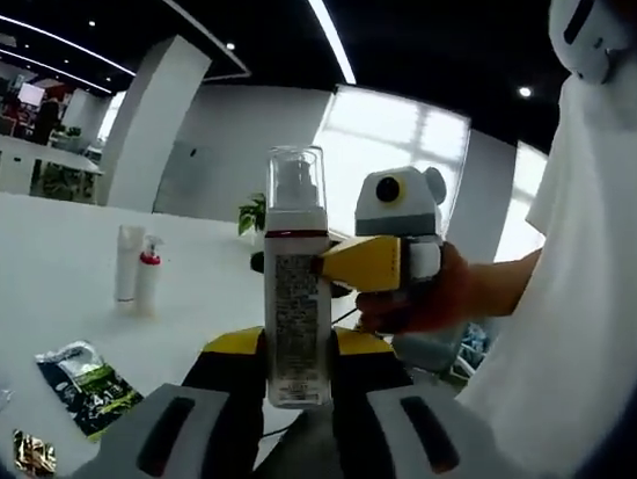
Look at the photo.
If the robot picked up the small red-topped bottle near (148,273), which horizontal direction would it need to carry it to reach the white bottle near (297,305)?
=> Right
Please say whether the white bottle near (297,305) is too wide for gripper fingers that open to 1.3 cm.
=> Yes
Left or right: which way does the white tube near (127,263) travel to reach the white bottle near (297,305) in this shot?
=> Right
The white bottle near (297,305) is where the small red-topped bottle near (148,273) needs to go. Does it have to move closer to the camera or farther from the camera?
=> Closer
